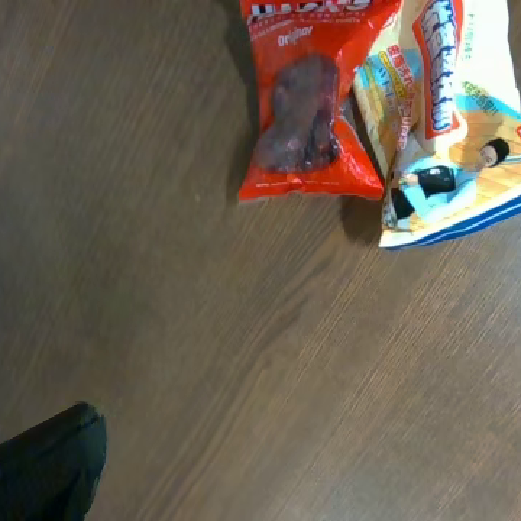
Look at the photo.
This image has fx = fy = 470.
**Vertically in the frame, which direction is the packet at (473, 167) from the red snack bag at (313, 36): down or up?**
Down.

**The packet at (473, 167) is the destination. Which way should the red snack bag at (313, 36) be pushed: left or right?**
Right.

